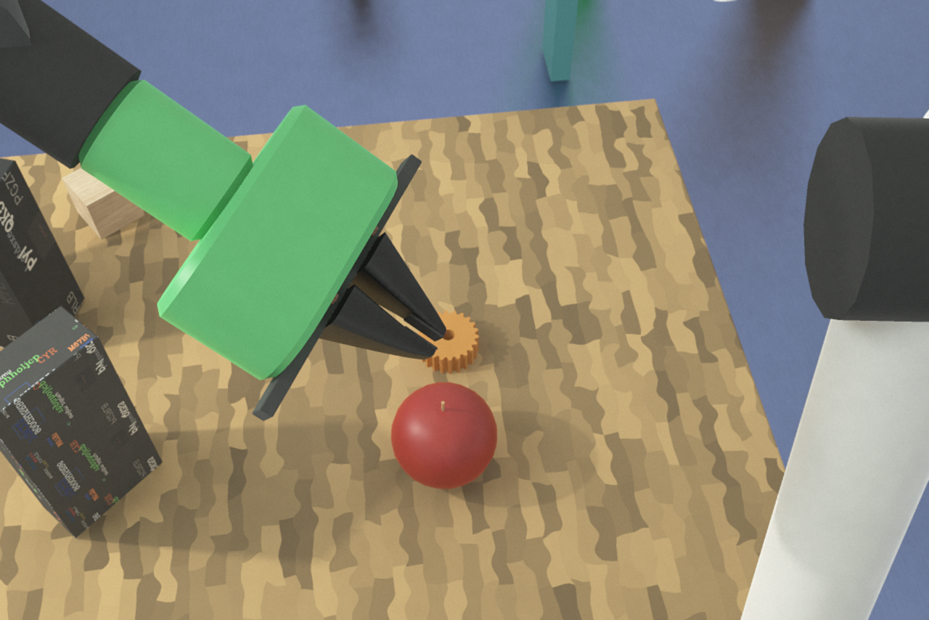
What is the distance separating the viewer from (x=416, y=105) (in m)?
2.207

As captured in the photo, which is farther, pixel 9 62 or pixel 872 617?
pixel 872 617

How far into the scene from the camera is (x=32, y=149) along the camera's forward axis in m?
2.132

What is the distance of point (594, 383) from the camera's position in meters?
0.850

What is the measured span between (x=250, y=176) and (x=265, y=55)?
2.032 m

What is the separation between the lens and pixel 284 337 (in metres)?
0.377

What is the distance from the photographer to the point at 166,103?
1.253ft

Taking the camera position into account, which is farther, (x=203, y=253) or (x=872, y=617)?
(x=872, y=617)

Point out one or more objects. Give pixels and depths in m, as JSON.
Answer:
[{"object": "block", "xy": [100, 204], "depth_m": 0.921}, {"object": "gear", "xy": [454, 344], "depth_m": 0.849}]

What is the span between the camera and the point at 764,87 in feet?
7.337

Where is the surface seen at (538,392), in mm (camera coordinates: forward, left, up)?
(845, -62, -69)

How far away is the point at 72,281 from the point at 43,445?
23.8cm

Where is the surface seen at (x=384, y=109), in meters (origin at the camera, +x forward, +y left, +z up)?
(2.199, 0.174, 0.435)

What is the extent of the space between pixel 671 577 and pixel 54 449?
450mm

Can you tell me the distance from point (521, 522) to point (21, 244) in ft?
1.468

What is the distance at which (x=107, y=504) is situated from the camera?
778 mm

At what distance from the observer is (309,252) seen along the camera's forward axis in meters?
0.385

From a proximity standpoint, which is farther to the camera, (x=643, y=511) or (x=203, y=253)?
(x=643, y=511)
